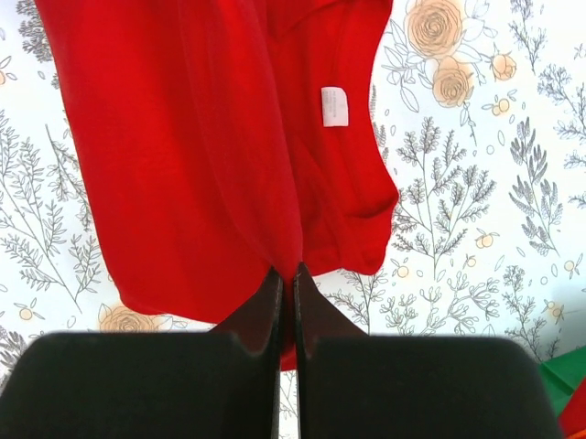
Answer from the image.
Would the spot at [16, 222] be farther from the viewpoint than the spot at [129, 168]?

yep

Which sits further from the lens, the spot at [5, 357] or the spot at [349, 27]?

spot at [5, 357]

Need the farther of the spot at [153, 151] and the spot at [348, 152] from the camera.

spot at [348, 152]

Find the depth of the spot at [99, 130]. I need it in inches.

8.4

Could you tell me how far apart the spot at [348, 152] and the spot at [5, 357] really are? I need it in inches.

12.0

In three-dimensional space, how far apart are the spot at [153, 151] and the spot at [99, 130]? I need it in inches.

1.4

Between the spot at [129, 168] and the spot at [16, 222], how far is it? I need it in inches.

4.4

